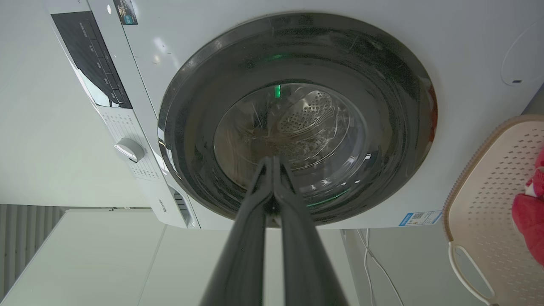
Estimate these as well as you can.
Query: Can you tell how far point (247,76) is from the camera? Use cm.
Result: It's 30.7 cm away.
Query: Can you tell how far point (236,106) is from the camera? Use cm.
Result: It's 36.9 cm away.
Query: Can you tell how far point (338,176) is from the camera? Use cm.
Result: It's 48.8 cm away.
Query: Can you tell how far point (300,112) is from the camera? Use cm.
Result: It's 42.3 cm away.
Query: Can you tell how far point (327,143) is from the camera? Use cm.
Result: It's 46.5 cm away.
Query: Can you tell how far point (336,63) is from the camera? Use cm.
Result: It's 29.2 cm away.
